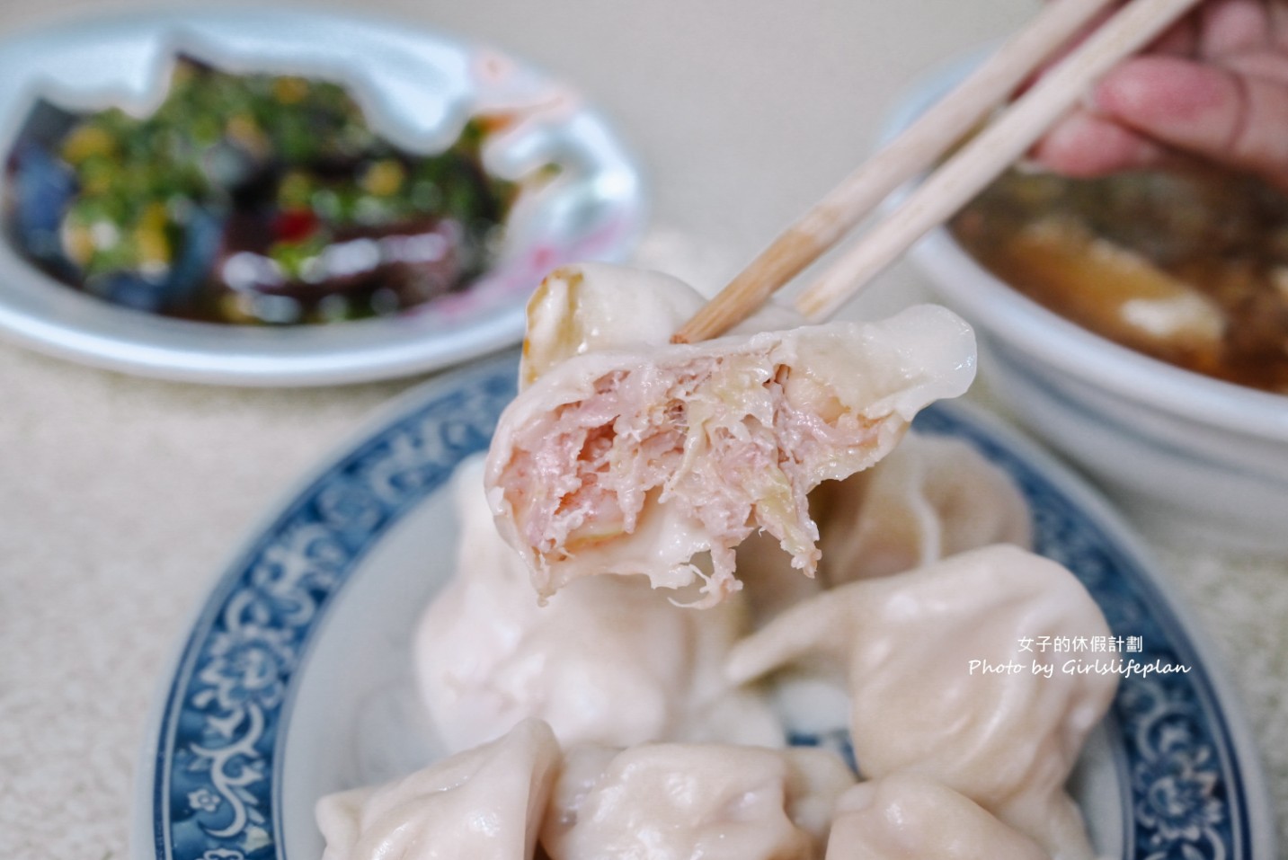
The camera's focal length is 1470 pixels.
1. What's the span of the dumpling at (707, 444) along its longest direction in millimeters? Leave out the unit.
55
